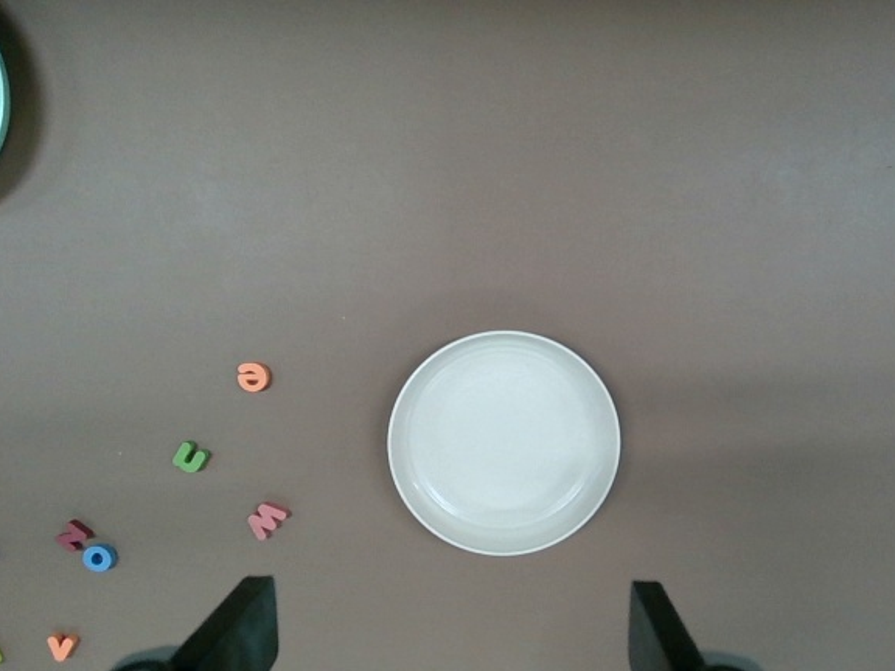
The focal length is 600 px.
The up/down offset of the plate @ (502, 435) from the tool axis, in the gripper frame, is 4 cm down.
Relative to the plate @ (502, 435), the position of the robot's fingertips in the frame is lower.
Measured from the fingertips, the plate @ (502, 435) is 37 cm away.
